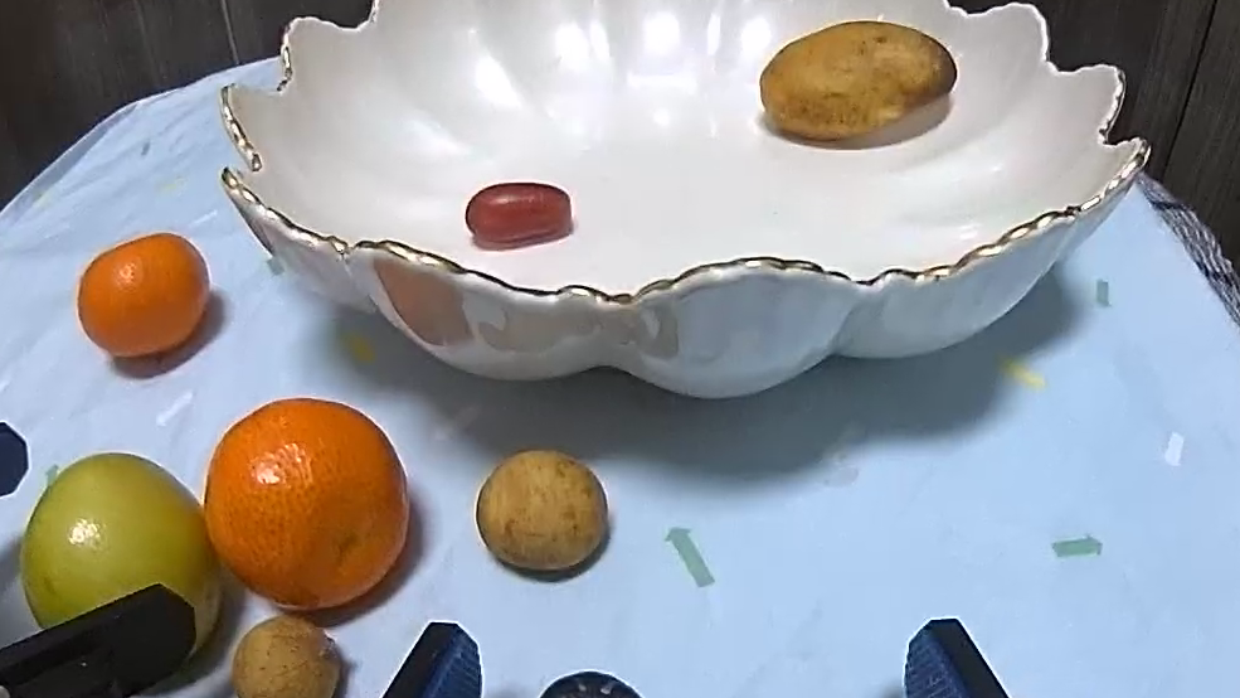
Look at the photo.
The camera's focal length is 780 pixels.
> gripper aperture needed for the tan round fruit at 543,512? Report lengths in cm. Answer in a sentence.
From the image, the width of the tan round fruit at 543,512 is estimated at 3 cm.
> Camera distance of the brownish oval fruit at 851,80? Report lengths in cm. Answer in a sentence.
Along the camera's viewing axis, the brownish oval fruit at 851,80 is 26 cm out.
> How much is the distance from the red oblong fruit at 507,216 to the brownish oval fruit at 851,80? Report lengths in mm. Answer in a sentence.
The red oblong fruit at 507,216 and the brownish oval fruit at 851,80 sit about 137 mm from each other.
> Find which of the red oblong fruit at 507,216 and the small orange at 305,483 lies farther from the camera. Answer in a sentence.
Depth comparison of the red oblong fruit at 507,216 and the small orange at 305,483: the farther is the red oblong fruit.
